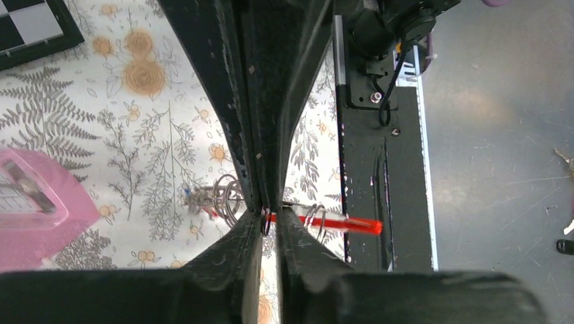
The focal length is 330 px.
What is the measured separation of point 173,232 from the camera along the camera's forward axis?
0.35 meters

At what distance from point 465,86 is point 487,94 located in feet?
0.13

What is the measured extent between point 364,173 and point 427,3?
0.657 ft

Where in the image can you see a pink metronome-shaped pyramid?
(1,216)

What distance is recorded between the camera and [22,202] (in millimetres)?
245

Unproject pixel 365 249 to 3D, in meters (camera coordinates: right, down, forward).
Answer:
(0.097, 0.109, 0.412)

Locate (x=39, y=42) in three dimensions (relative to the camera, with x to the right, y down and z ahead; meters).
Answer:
(-0.250, -0.121, 0.329)

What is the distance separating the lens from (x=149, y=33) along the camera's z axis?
383mm

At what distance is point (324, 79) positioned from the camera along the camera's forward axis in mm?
440

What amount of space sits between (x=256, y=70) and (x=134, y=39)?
13.69 inches

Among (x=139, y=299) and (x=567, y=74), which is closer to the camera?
(x=139, y=299)

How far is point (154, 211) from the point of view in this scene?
1.150 ft

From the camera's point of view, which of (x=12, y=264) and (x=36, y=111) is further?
(x=36, y=111)

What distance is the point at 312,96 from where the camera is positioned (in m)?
0.43

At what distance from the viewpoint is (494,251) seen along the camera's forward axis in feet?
1.53

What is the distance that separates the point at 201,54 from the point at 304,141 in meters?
0.33

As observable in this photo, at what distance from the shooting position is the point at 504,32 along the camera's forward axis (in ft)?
1.80

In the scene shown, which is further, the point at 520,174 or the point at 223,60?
the point at 520,174
